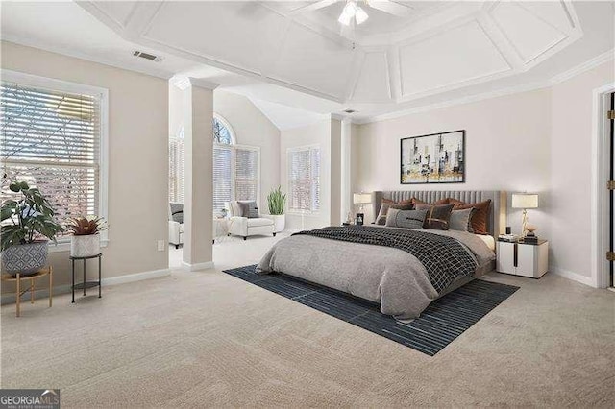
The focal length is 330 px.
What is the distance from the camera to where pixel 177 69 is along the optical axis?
4.14m

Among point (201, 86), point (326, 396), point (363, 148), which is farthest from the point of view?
point (363, 148)

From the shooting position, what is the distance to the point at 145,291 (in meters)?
3.68

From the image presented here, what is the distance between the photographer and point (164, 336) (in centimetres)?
254

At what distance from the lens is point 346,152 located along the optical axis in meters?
6.81

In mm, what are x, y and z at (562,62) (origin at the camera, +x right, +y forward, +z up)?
(3001, 3916, 1667)

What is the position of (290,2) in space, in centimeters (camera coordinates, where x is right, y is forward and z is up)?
(-18, 360, 219)

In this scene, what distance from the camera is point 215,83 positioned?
4.57m

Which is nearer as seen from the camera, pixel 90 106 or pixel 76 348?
pixel 76 348

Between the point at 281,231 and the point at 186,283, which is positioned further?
the point at 281,231

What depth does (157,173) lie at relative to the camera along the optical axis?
14.0ft

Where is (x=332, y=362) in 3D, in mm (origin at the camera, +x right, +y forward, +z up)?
(160, 2172, -1031)

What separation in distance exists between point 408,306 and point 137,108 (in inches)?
149

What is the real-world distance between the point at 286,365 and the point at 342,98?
14.3ft

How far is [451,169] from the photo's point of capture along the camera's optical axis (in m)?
5.48

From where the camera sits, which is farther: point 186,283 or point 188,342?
point 186,283

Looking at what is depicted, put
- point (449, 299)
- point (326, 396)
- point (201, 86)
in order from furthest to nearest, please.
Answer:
point (201, 86) → point (449, 299) → point (326, 396)

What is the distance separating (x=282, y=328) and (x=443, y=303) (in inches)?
65.0

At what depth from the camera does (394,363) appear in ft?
7.09

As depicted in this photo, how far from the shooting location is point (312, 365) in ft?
7.01

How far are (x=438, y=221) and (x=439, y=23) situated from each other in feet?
8.40

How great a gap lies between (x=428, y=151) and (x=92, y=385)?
5.43 metres

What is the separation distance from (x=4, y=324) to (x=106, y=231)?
1343 mm
